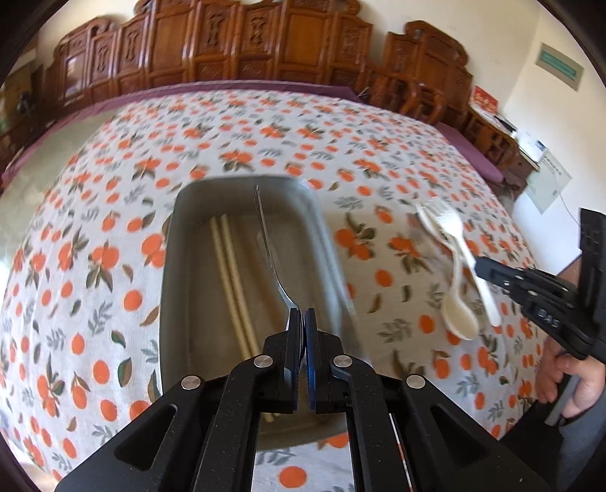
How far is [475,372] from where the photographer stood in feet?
0.60

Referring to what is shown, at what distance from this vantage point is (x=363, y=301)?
0.21 metres

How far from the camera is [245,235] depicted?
0.23 meters

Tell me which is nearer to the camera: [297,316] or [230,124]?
[297,316]

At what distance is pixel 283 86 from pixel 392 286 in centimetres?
106.5

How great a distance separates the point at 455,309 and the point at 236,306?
0.22 metres

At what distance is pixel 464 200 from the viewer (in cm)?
37.4

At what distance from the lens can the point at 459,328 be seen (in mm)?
188

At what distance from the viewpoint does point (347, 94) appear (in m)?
0.94

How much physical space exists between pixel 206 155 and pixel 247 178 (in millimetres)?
152

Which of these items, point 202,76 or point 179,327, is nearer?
point 179,327

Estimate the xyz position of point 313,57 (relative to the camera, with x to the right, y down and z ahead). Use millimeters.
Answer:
(54, -1032, 868)

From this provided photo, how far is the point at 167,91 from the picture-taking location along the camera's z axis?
755mm

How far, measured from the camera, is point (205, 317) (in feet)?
0.58

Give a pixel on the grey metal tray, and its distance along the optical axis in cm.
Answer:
(172, 265), 15.4 cm

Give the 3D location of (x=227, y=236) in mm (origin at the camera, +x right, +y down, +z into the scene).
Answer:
(-73, -21, 220)

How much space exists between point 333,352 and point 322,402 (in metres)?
0.03

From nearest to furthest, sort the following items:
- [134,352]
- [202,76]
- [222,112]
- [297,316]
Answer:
[297,316], [134,352], [222,112], [202,76]

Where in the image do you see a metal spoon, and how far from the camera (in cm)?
(267, 248), 22.4 cm
